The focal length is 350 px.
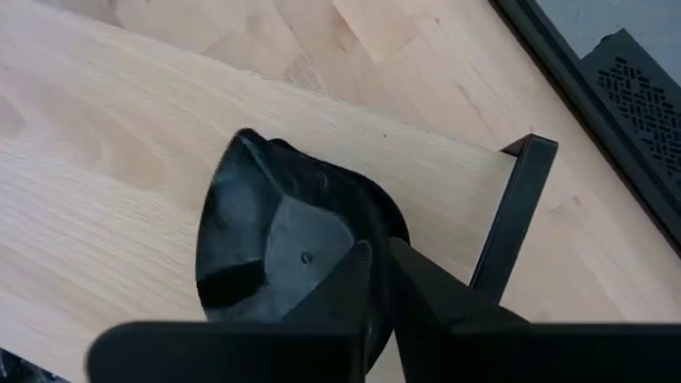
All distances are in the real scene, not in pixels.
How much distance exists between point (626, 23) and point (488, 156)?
254 mm

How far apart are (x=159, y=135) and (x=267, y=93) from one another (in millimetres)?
64

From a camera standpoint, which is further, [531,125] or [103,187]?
[531,125]

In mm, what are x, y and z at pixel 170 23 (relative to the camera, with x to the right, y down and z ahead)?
(-173, -173, 347)

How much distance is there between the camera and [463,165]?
16.0 cm

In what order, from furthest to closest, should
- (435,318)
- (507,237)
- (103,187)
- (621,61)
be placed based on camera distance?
(621,61), (103,187), (507,237), (435,318)

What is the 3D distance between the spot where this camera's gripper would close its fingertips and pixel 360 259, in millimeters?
21

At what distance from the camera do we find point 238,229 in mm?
125

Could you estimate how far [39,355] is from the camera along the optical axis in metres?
0.19

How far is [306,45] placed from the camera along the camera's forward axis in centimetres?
32.7

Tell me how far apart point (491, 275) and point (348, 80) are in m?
0.24

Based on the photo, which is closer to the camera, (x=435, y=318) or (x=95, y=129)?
(x=435, y=318)

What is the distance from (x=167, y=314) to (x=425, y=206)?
14.5 centimetres

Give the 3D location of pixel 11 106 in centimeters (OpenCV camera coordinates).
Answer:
(-19.1, -5.0, 19.7)

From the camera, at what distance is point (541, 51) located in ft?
0.95

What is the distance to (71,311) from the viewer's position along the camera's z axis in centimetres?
19.0

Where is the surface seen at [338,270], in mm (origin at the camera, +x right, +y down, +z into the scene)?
(-1, 18, 81)

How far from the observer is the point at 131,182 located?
0.611 ft

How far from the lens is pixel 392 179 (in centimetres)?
16.5

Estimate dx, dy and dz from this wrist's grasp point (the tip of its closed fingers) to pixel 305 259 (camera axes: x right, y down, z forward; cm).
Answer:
(-2.3, 0.4, 1.0)

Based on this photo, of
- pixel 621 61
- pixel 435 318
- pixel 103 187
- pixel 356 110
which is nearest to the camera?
pixel 435 318

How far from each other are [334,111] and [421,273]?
11.0 cm

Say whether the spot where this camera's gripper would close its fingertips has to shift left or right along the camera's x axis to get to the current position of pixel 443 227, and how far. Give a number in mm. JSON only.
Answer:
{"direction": "right", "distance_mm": 37}

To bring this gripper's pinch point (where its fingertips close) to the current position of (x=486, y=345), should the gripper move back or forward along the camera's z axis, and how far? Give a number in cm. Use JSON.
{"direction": "back", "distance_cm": 6.3}

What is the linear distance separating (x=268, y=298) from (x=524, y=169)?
0.10m

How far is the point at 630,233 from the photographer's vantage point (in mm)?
287

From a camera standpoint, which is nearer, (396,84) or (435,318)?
(435,318)
